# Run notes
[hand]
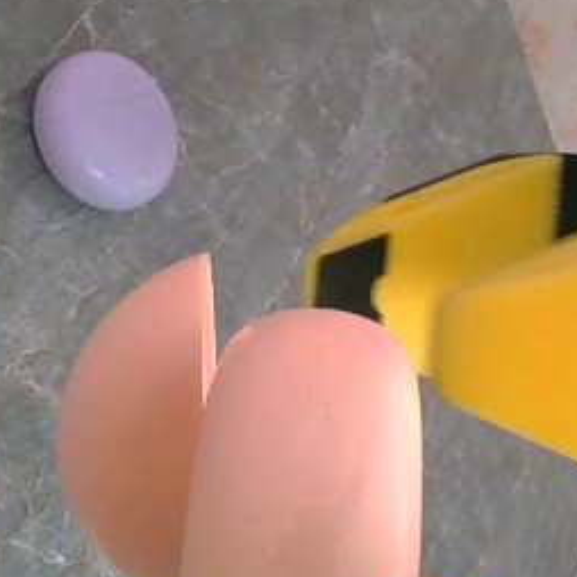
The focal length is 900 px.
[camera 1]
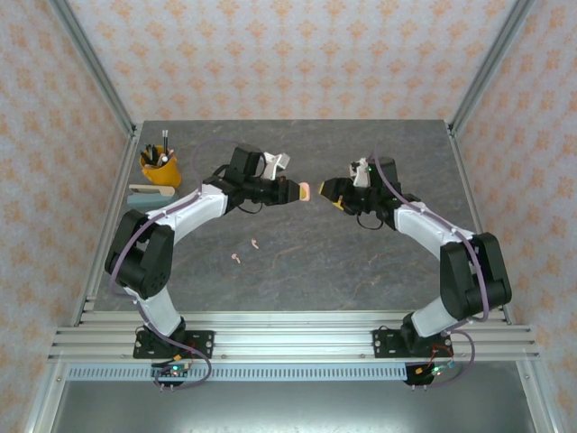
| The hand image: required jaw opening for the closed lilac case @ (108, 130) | 0.047 meters. |
